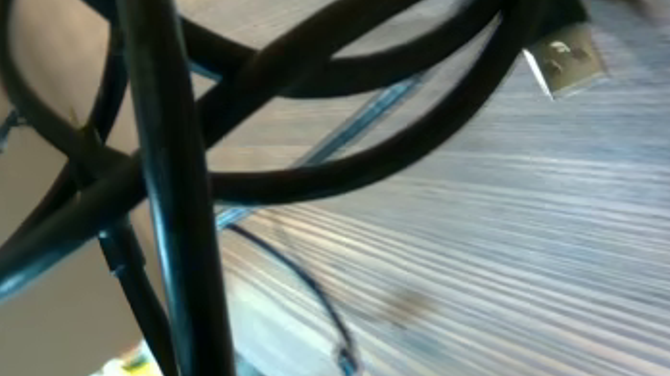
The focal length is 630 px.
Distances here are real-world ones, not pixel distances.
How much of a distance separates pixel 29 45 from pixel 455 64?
0.741m

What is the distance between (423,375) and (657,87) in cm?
23.0

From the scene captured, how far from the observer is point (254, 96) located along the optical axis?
100 millimetres

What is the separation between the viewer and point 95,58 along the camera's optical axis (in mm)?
526

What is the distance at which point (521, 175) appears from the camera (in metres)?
0.196

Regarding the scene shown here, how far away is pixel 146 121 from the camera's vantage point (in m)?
0.073

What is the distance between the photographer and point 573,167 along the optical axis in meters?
0.179

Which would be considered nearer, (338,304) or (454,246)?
(454,246)

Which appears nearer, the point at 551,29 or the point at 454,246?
the point at 551,29

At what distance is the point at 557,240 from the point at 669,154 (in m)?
0.052

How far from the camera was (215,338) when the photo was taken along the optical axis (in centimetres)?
7.8

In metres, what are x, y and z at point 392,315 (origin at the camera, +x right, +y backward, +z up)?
(0.028, -0.330, -0.065)

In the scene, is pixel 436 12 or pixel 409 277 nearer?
pixel 436 12

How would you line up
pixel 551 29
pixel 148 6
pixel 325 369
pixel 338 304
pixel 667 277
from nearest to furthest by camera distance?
1. pixel 148 6
2. pixel 551 29
3. pixel 667 277
4. pixel 338 304
5. pixel 325 369

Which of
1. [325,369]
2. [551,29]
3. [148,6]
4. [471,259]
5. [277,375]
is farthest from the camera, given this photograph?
[277,375]

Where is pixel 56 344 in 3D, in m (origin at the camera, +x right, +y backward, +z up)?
(-0.382, -0.804, -0.217)

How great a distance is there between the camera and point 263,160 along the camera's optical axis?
347 mm

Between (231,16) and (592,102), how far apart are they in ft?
0.552

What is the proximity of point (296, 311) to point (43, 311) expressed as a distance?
489mm

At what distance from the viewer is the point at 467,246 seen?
24.1cm

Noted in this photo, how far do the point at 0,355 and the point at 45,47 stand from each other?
41.3 cm

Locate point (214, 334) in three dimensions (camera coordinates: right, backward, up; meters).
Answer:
(-0.015, -0.077, -0.019)

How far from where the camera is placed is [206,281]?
0.250 ft
